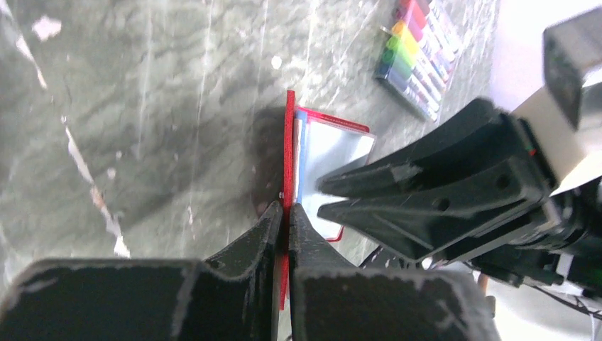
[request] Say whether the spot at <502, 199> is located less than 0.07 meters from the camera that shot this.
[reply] No.
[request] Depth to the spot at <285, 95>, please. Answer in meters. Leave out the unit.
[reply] 0.203
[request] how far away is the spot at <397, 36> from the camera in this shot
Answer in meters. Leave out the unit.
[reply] 0.259
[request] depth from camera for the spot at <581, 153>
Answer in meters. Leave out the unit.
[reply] 0.148
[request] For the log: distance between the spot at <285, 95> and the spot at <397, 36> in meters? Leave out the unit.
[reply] 0.126
